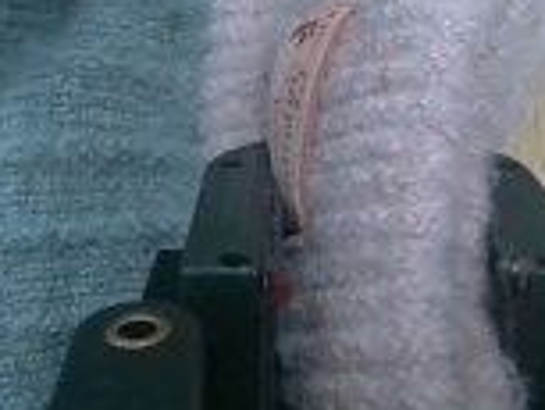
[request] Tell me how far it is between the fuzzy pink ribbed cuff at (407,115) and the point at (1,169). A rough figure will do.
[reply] 6 cm.
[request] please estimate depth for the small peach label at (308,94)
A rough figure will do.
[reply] 10 cm.
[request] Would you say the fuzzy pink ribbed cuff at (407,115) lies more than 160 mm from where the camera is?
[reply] Nope.
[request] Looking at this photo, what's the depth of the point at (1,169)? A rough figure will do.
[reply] 11 cm.
